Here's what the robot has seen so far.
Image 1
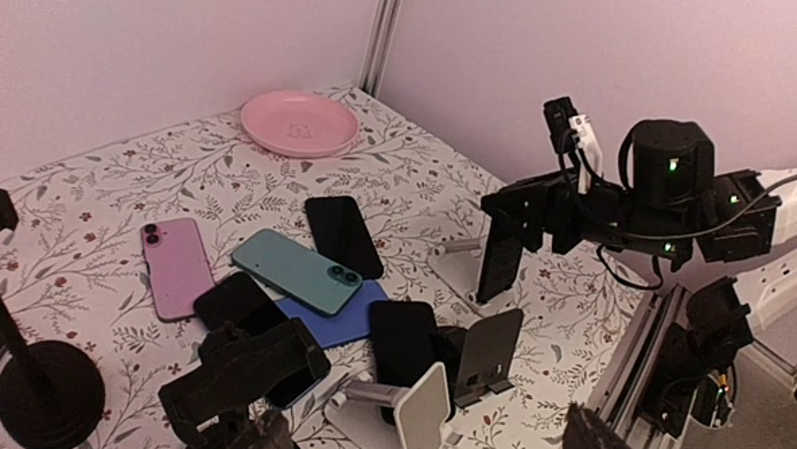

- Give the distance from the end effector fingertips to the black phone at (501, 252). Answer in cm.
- Roughly 42.4 cm
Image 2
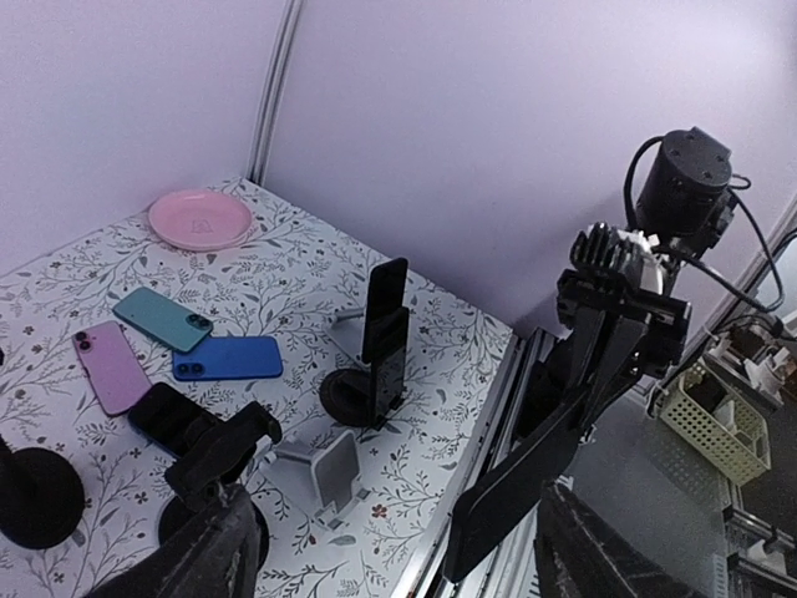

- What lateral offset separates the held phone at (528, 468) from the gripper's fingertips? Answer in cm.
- Right 6.8 cm
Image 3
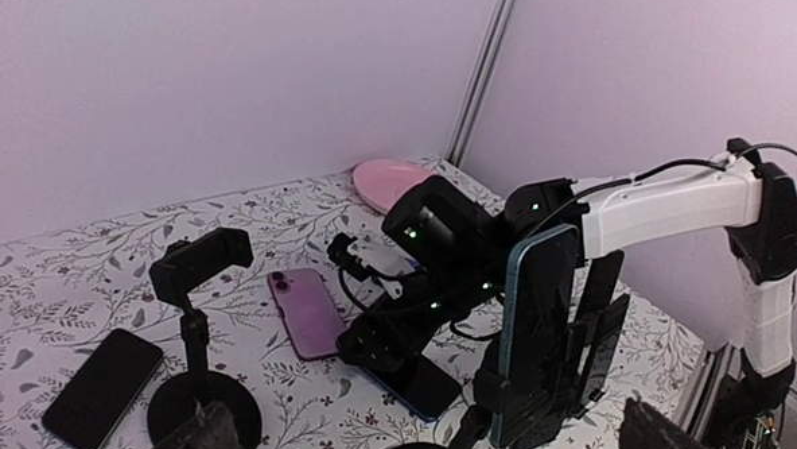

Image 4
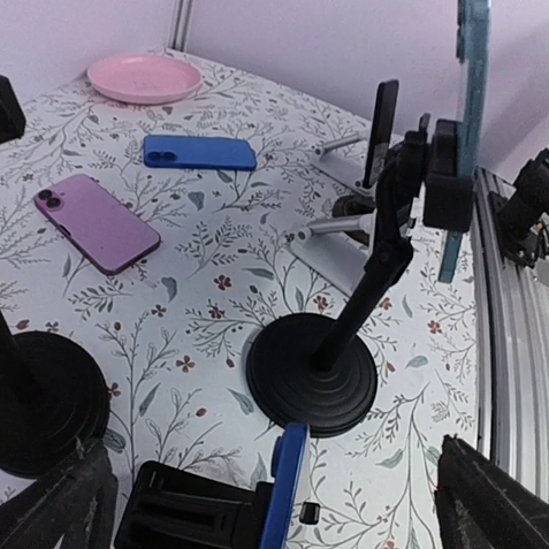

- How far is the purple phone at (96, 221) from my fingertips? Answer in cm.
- Roughly 33.5 cm
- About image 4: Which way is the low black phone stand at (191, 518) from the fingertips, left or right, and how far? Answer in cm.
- Left 4.4 cm
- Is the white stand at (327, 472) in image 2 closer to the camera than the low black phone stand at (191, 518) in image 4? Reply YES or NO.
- NO
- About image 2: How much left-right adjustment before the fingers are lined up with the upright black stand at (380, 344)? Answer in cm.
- Left 1.6 cm
